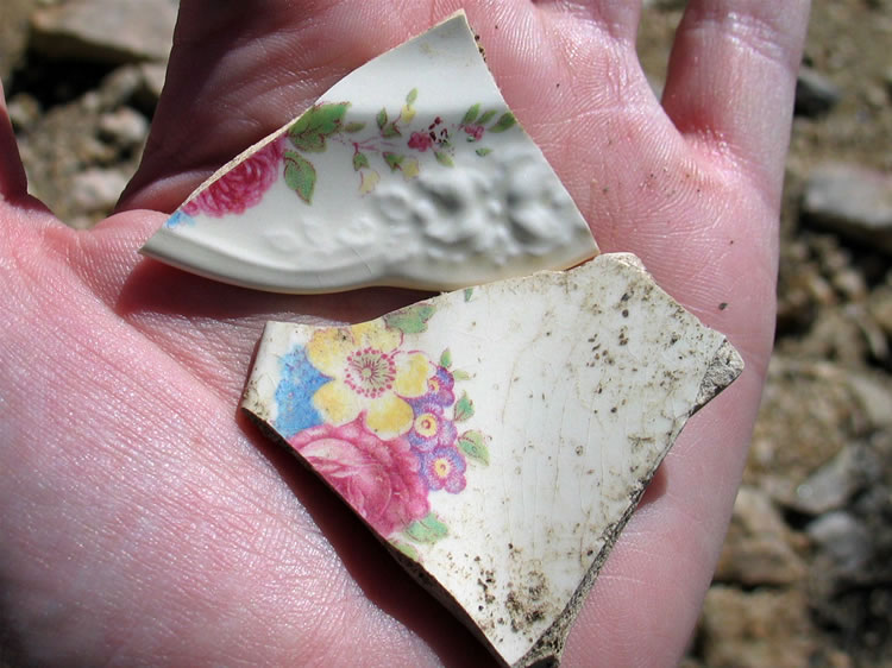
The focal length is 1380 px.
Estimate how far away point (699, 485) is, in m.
0.185
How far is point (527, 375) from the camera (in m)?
0.173
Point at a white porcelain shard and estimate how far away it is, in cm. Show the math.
Pixel: (496, 433)
Edges: (303, 458), (739, 372)
Apparent size = √((739 − 303)² + (458 − 372)²) = 444 px
True size ≈ 5.5 cm
Depth = focal length × true size ÷ apparent size = 1380 × 5.5 ÷ 444 = 17.1 cm
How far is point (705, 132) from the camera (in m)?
0.201
